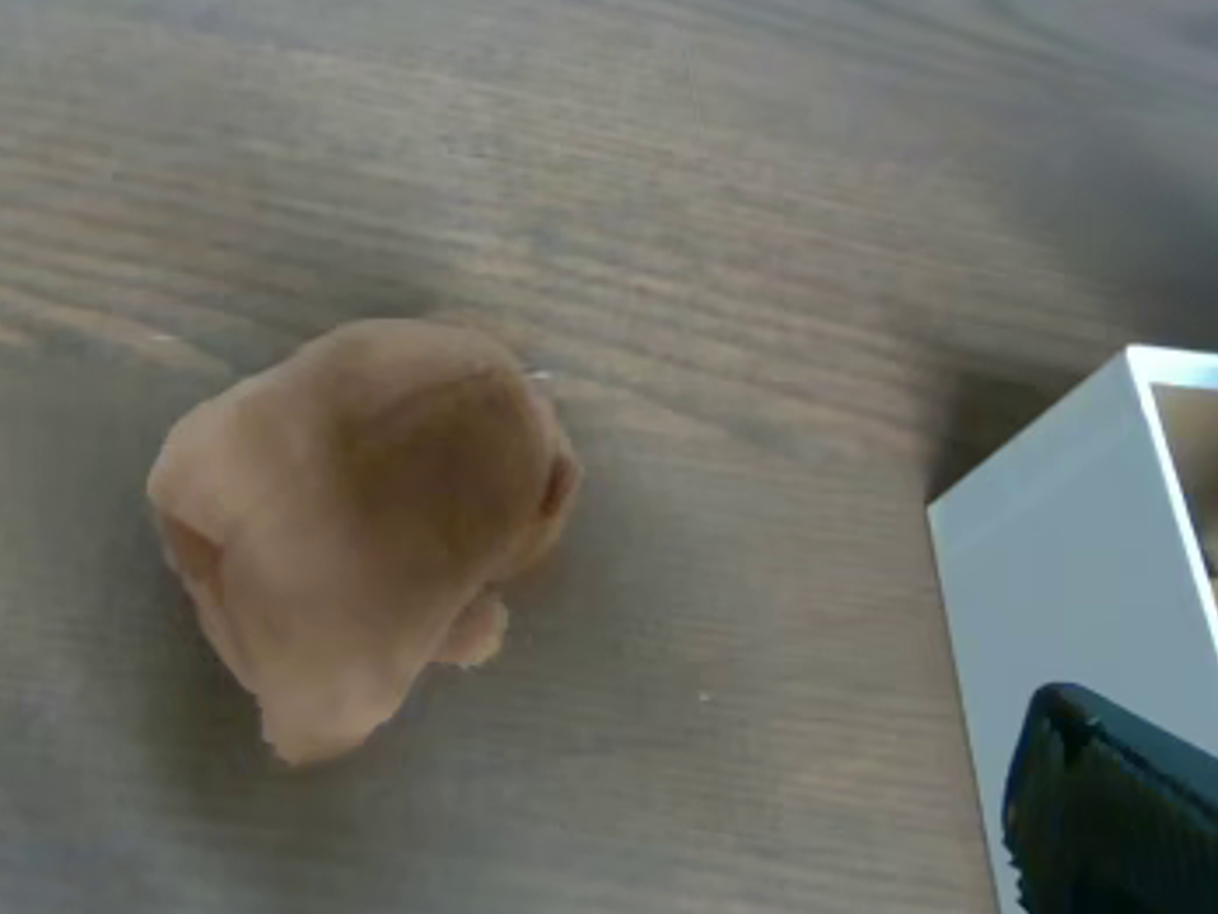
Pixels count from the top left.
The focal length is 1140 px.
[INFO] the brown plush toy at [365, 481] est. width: 4 in
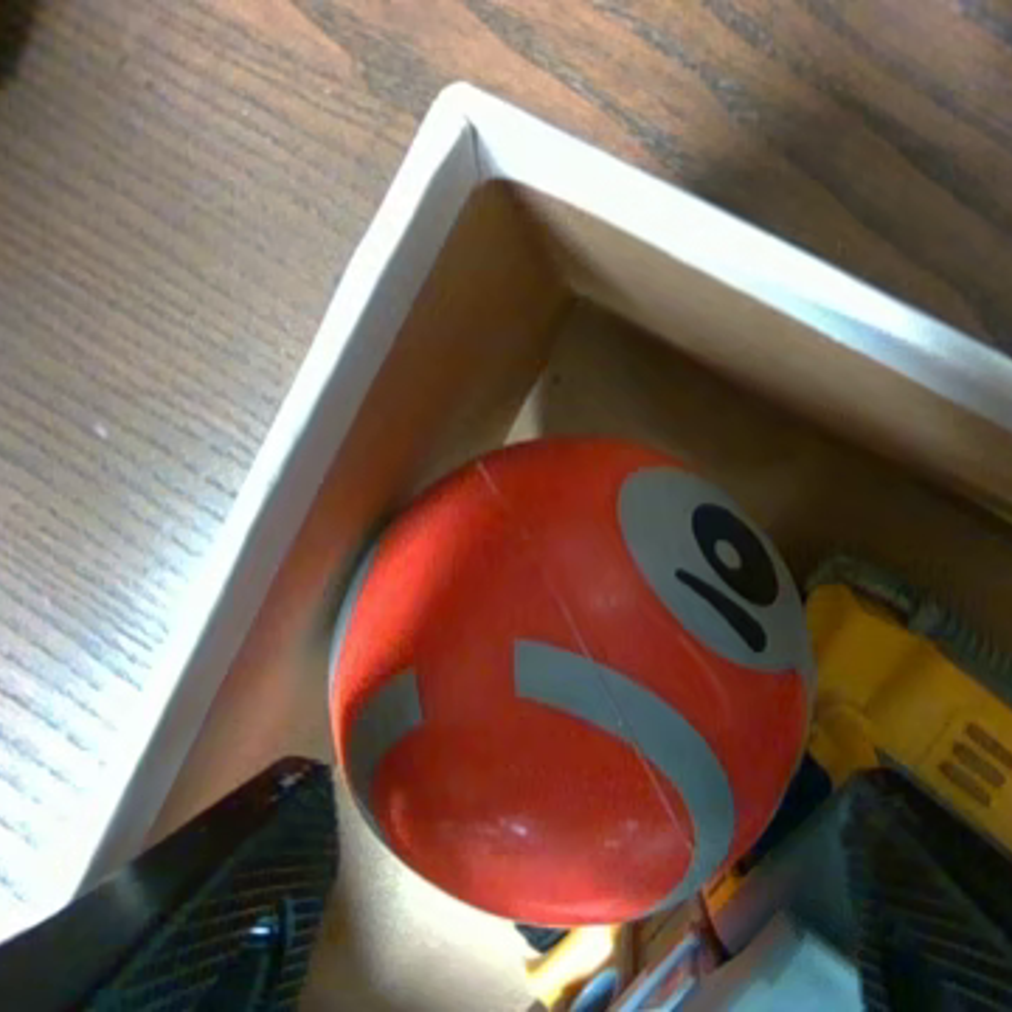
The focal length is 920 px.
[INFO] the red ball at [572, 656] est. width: 2 in
